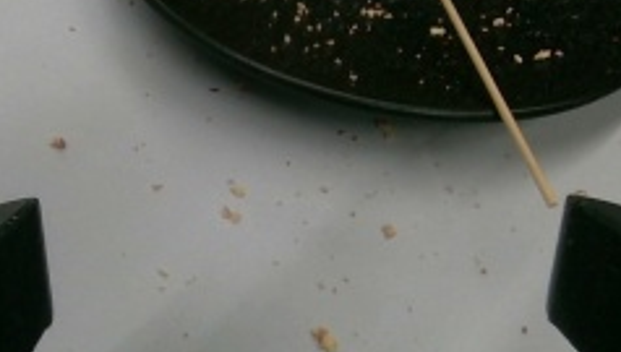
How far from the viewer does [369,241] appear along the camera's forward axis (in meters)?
0.157

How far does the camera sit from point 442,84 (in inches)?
6.64

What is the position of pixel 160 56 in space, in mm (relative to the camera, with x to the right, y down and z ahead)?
(-49, -39, 182)

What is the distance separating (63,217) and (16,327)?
71mm

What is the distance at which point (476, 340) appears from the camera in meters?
0.146

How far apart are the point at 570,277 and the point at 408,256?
0.063m

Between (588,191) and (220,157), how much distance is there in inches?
4.34

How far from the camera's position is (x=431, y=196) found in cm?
16.9

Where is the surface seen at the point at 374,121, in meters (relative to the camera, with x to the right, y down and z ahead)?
(0.019, -0.017, 0.182)

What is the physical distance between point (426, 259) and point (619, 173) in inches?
2.90

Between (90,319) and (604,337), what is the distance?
0.106m

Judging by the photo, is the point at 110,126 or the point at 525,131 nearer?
the point at 110,126

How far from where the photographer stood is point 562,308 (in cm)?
9.7

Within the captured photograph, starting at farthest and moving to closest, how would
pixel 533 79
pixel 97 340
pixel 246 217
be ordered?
1. pixel 533 79
2. pixel 246 217
3. pixel 97 340

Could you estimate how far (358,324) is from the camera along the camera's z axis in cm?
14.3

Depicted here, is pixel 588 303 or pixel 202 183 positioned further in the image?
pixel 202 183

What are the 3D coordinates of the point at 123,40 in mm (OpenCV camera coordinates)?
(-62, -45, 183)

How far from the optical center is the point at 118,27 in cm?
18.6

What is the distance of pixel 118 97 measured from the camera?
0.556 ft

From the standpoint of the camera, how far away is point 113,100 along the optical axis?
169 millimetres

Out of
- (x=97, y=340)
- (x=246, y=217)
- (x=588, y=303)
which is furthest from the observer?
(x=246, y=217)

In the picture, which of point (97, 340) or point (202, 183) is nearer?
point (97, 340)

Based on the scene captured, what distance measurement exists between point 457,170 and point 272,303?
7.2 centimetres
